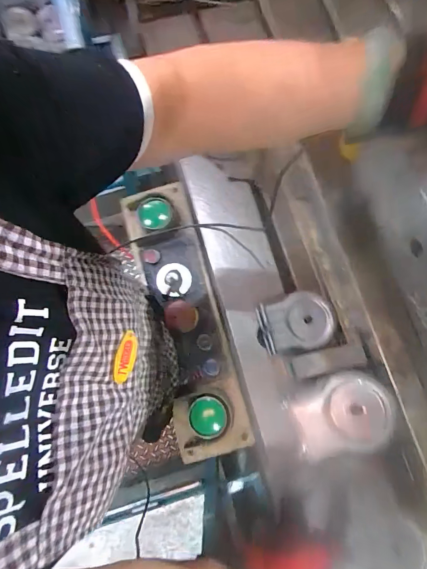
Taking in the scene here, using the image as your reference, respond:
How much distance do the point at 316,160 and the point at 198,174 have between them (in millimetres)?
229

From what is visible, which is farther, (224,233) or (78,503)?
(224,233)

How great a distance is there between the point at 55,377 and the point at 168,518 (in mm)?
836

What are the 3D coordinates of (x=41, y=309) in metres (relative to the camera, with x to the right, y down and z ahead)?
(-0.117, 0.017, 0.222)

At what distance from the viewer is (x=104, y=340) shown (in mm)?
274

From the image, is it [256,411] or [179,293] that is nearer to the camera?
[256,411]

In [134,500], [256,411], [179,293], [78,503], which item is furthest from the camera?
[134,500]

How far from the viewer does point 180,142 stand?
12.77 inches

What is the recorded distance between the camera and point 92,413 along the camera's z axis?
0.265 meters

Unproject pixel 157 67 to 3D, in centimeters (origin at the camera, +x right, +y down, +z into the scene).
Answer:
(-4.7, -18.2, 27.3)

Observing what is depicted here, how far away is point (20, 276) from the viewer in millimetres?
210

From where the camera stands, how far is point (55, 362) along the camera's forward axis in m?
0.244

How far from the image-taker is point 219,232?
61.2 centimetres

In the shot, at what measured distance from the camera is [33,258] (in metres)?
0.217

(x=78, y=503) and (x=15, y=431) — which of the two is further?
(x=78, y=503)

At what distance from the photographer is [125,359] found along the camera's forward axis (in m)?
0.298

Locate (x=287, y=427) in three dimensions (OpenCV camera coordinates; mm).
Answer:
(123, 239, 545)

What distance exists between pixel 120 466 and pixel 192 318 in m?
0.365

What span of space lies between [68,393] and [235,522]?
0.815 meters

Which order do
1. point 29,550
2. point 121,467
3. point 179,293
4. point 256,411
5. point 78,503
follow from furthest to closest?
point 179,293 > point 256,411 > point 121,467 > point 78,503 > point 29,550

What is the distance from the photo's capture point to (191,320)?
25.12 inches

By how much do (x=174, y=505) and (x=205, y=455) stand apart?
0.426 meters

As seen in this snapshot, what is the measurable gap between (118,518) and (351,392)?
2.577ft
